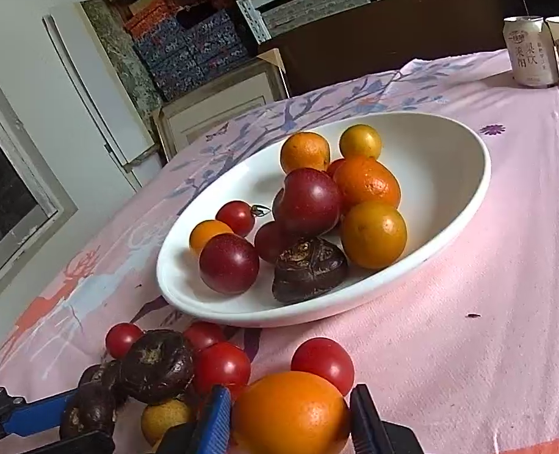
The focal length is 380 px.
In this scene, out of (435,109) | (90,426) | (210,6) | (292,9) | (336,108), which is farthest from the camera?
(210,6)

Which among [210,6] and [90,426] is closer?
[90,426]

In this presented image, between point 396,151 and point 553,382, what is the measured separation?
242 millimetres

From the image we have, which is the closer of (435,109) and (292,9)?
(435,109)

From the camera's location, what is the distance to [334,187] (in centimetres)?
22.0

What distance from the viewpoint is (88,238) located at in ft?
4.475

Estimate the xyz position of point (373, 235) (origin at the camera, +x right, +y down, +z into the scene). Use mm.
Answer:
(48, 3, 191)

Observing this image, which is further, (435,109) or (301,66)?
(301,66)

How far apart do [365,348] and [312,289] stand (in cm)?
4.4

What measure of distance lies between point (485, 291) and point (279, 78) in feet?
4.145

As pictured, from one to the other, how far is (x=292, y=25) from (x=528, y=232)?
1.323 metres

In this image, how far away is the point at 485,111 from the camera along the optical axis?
1.165 feet

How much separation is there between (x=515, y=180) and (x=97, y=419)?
0.993ft

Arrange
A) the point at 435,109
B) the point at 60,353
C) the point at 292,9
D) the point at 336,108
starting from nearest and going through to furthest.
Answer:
the point at 60,353 < the point at 435,109 < the point at 336,108 < the point at 292,9

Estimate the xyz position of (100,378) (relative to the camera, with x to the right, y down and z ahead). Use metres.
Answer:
(-0.111, 0.087, 0.196)

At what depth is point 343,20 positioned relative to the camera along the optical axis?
1.148 metres

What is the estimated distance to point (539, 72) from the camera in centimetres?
35.7

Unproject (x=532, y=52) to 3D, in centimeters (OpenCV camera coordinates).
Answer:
(29.8, -23.2, 34.7)

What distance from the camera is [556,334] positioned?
5.02 inches

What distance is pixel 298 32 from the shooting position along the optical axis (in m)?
1.240

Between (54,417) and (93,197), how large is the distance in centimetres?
141.4

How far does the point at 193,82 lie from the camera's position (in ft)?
5.245

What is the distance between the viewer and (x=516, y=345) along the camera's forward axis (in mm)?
134
